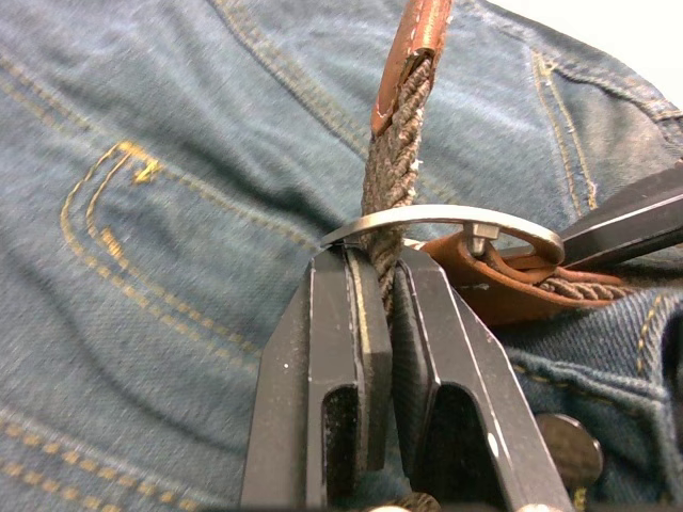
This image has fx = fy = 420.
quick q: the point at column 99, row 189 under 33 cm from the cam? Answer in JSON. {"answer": true}
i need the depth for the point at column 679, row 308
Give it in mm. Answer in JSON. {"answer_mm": 88}
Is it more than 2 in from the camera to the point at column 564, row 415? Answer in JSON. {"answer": true}
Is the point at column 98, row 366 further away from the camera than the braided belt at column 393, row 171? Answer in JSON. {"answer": true}
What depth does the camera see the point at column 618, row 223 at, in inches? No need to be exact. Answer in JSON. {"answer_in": 4}
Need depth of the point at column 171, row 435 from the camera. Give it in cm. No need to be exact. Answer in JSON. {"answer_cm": 10}
